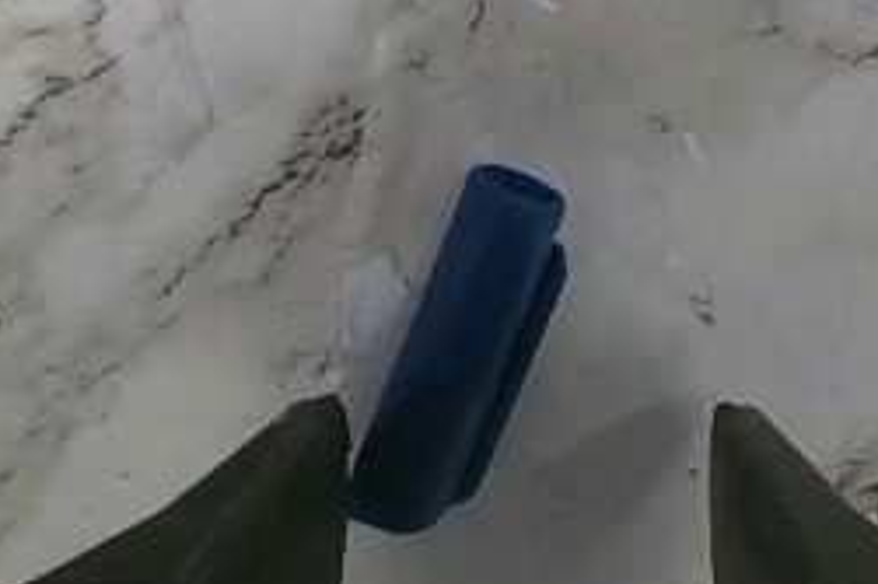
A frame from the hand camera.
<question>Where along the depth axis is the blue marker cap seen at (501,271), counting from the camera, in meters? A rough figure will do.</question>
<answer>0.15 m</answer>
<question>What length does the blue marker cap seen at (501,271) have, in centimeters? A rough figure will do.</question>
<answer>4 cm</answer>
